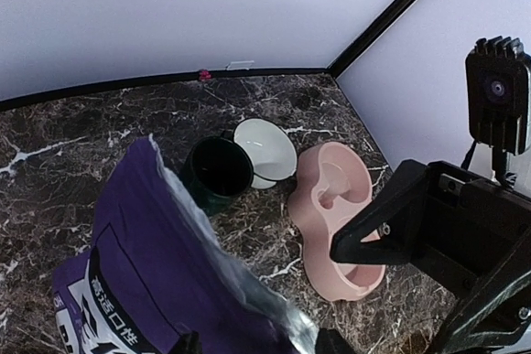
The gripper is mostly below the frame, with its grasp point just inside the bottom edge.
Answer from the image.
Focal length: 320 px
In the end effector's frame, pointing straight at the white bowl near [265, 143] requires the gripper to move down.
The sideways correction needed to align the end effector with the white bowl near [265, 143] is 0.6 in right.
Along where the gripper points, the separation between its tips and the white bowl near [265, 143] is 16.7 in.
